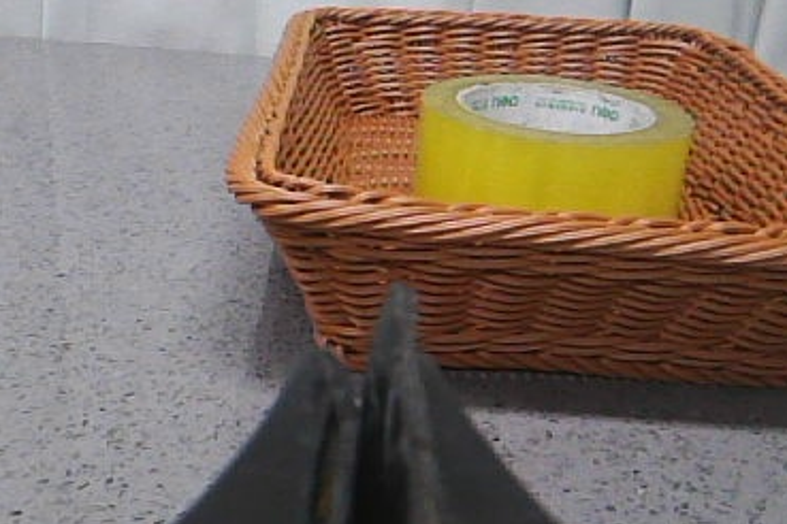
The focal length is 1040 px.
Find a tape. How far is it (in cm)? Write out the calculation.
Position in the image: (504, 139)
Opposite edges: (418, 131), (686, 156)
Apparent span = sqrt((686 - 418)^2 + (156 - 131)^2) = 269 px
Real span ≈ 10.3 cm
Distance from the camera = focal length * real span / apparent span = 1040 * 10.3 / 269 = 39.8 cm
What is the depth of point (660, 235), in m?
0.293
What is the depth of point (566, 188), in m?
0.382
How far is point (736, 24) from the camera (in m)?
0.776
